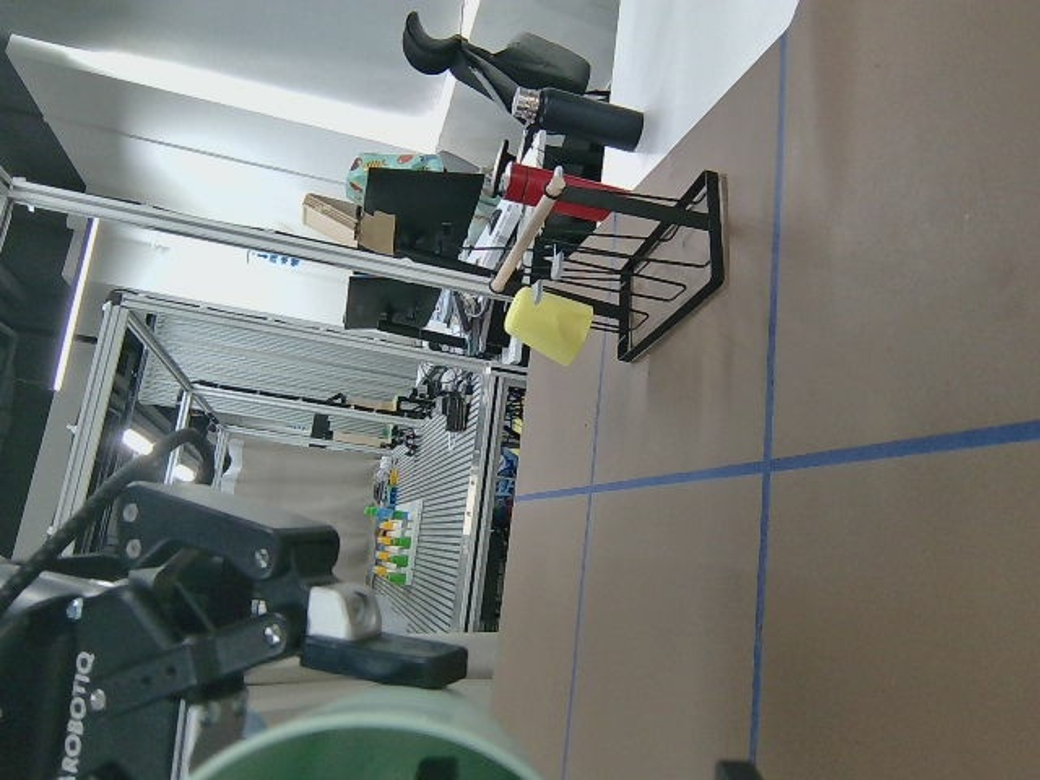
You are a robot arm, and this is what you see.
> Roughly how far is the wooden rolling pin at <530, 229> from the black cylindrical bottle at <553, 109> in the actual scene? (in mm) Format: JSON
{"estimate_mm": 605}
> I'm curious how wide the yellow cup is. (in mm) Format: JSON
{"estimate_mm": 66}
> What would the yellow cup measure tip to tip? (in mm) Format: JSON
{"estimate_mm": 93}
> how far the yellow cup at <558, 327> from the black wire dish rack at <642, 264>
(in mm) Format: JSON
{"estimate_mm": 163}
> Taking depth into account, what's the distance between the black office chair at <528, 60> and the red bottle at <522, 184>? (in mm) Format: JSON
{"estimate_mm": 1632}
